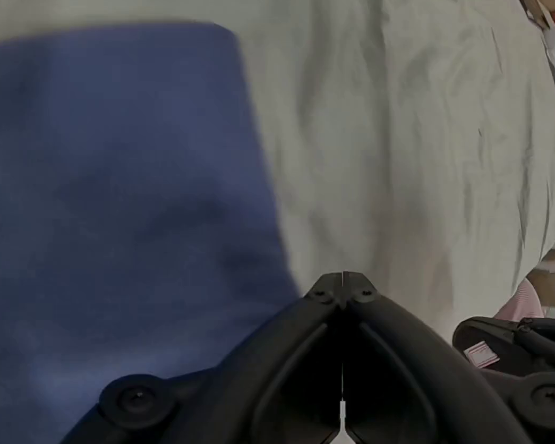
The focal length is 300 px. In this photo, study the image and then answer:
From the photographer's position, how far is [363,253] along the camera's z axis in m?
0.170

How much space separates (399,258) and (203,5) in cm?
18.6

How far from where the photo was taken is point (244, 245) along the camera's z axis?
13.7 cm

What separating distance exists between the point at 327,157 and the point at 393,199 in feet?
0.181

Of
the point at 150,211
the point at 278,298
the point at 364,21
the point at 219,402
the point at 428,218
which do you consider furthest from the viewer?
the point at 428,218

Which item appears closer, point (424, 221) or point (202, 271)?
point (202, 271)

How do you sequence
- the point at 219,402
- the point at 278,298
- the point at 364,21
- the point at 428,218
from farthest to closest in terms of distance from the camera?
1. the point at 428,218
2. the point at 364,21
3. the point at 278,298
4. the point at 219,402

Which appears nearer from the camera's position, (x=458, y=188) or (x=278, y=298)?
(x=278, y=298)

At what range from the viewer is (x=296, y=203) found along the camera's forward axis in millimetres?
151

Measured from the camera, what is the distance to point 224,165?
0.132m

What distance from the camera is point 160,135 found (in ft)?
0.391

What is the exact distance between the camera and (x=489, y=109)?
0.786ft

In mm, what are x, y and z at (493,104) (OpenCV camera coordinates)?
(226, -117, 243)

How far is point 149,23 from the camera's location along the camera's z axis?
0.376 feet

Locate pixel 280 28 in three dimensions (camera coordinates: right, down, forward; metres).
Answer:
(-0.002, -0.104, 0.142)

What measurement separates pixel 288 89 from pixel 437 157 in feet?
0.417

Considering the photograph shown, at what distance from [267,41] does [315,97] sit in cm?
4.1

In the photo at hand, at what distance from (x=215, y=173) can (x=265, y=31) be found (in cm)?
8.2

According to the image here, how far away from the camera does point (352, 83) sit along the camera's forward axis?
0.162 m

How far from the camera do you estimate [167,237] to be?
123 mm

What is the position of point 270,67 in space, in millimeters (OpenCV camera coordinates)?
(-6, -78, 141)

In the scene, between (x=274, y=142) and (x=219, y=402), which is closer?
(x=219, y=402)

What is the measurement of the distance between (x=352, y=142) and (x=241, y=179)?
2.78 inches
